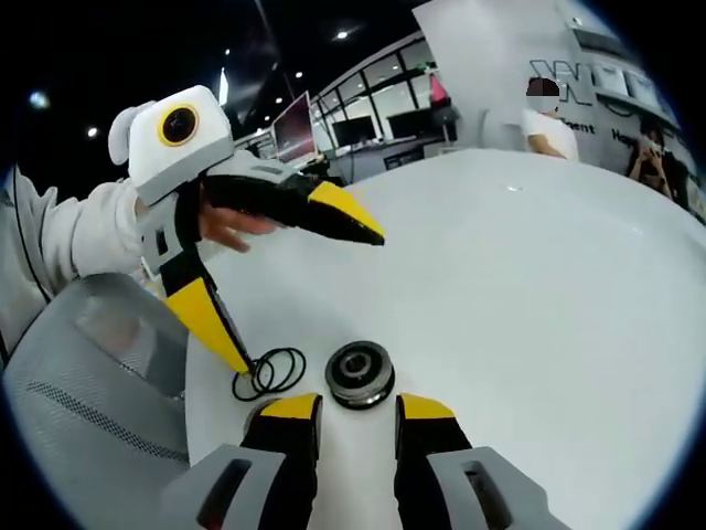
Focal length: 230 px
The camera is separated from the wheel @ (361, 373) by 12.8 cm.
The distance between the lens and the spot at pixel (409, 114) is 233.2 cm.
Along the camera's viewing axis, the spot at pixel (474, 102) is 133.2 cm out.
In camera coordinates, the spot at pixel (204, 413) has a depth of 14.5 cm.
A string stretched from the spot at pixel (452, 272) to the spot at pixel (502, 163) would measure 58.2 cm.
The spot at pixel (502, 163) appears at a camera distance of 53.0 cm.
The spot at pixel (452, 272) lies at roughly 20.8 cm from the camera.
